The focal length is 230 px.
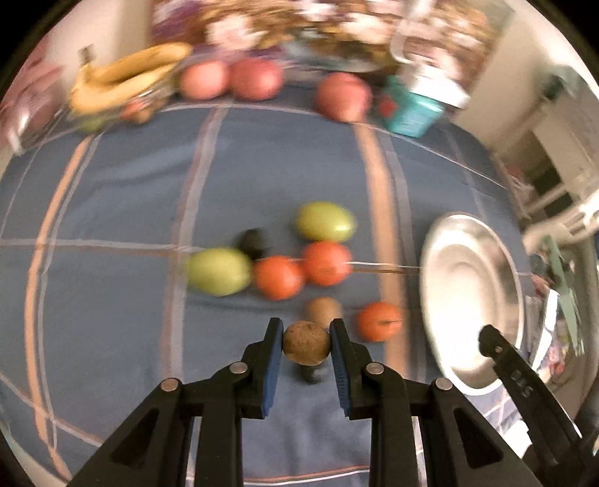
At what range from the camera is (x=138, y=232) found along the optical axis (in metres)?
0.19

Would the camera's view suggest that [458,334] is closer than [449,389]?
No

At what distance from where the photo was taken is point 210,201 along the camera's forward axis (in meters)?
0.21

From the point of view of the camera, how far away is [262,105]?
0.890 ft

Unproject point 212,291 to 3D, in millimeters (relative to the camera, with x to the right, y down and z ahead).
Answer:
(-71, 23, 171)

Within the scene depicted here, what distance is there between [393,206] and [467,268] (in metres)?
0.14

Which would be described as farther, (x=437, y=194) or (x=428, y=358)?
(x=437, y=194)

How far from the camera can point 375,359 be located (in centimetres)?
20.0

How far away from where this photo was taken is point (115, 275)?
0.17 m

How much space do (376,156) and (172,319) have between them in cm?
30.5

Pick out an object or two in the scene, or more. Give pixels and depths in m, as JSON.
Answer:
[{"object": "teal box", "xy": [412, 112], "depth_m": 0.269}, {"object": "blue checked cloth", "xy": [131, 187], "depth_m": 0.197}, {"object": "brown kiwi-like fruit", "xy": [306, 344], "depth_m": 0.106}]

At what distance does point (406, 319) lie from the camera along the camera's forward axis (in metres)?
0.22

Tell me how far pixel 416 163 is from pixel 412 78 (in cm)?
13.6

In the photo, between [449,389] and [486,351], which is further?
[486,351]

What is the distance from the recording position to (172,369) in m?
0.16

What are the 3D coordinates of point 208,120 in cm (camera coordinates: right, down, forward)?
(-12.4, -18.7, 24.4)

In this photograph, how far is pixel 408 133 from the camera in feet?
1.04

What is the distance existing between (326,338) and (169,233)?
176 millimetres
